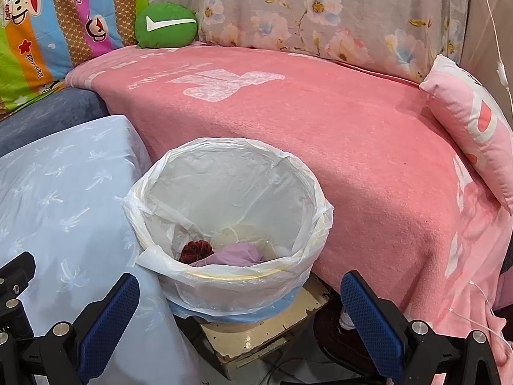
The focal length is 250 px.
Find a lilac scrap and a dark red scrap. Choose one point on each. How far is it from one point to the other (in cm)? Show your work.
Lilac scrap: pixel (235, 253), depth ≈ 40.8 cm
Dark red scrap: pixel (196, 250), depth ≈ 44.9 cm
Gap in the image plane ≈ 7.1 cm
Depth gap = 44.9 - 40.8 = 4.1 cm
Total distance = √(gap in the image plane² + depth gap²) = √(7.1² + 4.1²) = 8.2 cm
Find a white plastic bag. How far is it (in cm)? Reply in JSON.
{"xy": [231, 219], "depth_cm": 47.5}
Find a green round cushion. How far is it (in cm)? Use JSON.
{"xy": [166, 30], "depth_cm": 101.8}
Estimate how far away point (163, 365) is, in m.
0.17
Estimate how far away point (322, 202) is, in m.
0.29
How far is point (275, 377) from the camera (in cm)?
73.5
